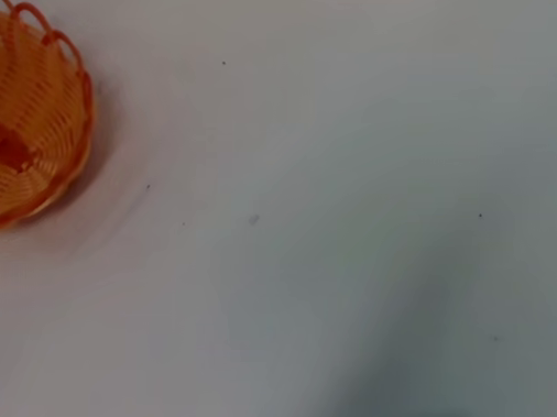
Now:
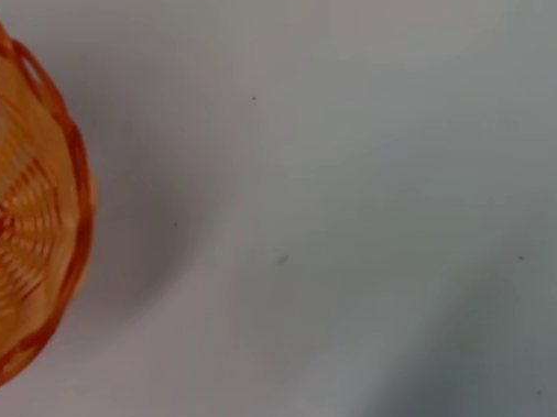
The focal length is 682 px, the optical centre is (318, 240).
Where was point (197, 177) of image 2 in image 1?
[170, 141]
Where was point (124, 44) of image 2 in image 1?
[94, 8]
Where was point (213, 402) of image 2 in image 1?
[188, 358]
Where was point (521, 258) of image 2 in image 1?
[482, 218]
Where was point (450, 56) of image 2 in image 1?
[416, 24]
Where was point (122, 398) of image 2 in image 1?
[100, 356]
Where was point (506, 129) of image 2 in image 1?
[469, 95]
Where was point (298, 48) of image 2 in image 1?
[268, 14]
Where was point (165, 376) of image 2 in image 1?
[142, 334]
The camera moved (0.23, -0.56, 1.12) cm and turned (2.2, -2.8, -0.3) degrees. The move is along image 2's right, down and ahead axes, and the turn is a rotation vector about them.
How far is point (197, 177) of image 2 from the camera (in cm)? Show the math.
Match in image 1: (170, 141)
Lens distortion: small
Corrected for the turn = (170, 141) rotated by (-2.2, 2.8, 0.3) degrees = (206, 168)
Shift in x = 206 − 197 = 9 px, too small to triangulate
Depth by eye ≈ 31.8 cm
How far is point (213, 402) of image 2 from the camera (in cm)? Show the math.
Match in image 1: (188, 358)
Lens distortion: small
Corrected for the turn = (188, 358) rotated by (-2.2, 2.8, 0.3) degrees = (221, 383)
Shift in y = 383 − 402 = -19 px
Pixels from centre = 383 − 240 = 143 px
Depth = (focal length × move down − pixels from centre × move ahead) / shift = (682 × (-0.56) − 143 × 1.12) / (-19) = (-381.92 − 160.16) / (-19) = -542.08 / (-19) = 28.5 cm
